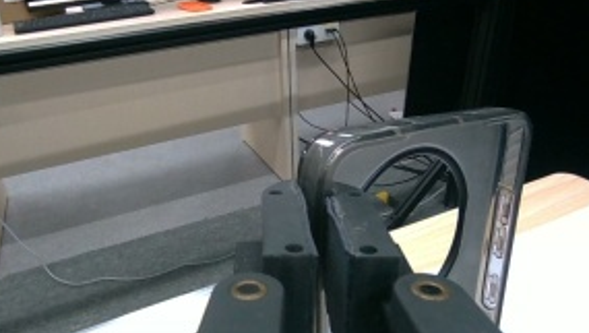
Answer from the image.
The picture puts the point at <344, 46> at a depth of 169 centimeters.
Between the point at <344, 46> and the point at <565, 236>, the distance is 128 centimeters.
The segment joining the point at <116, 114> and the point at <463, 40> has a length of 114 centimeters.
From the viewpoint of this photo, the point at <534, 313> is 43 centimeters away.
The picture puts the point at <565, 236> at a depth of 53 centimeters.
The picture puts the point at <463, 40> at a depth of 141 centimeters.
